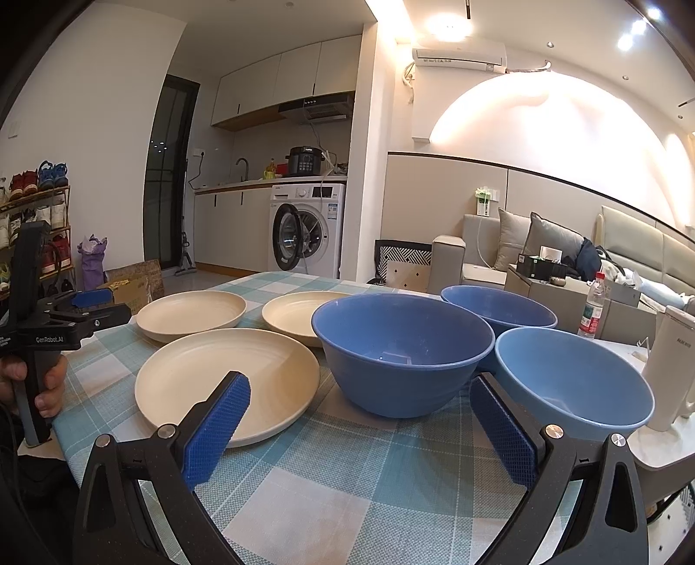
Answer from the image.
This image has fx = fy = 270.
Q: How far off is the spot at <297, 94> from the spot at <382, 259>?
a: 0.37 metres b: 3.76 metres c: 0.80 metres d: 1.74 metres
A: d: 1.74 metres
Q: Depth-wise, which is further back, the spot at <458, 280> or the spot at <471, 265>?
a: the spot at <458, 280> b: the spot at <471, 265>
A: b: the spot at <471, 265>
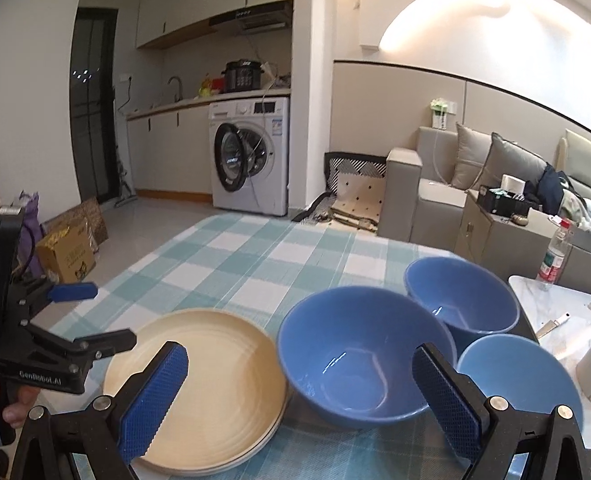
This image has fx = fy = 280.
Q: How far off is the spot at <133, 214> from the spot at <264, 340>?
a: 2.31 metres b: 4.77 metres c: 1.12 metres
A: a: 2.31 metres
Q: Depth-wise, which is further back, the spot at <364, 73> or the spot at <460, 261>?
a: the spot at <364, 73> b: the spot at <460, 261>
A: a: the spot at <364, 73>
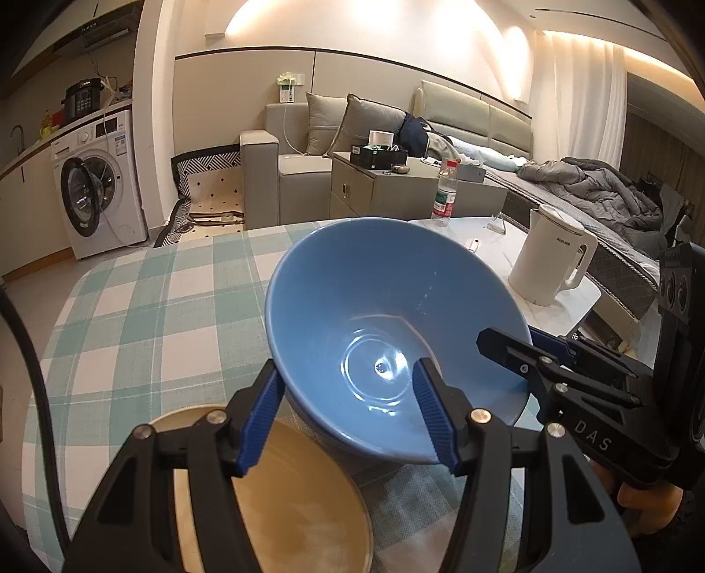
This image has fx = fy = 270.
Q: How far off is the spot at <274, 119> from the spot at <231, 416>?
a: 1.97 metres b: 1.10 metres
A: a: 1.97 metres
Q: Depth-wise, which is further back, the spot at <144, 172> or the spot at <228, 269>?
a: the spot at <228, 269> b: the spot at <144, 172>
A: b: the spot at <144, 172>
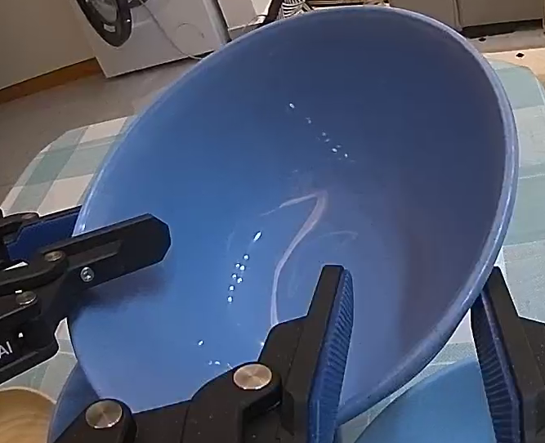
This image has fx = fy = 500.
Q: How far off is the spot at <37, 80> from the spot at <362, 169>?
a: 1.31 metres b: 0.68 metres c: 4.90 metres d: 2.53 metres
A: d: 2.53 metres
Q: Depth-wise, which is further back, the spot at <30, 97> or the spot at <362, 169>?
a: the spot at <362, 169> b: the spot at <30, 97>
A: b: the spot at <30, 97>
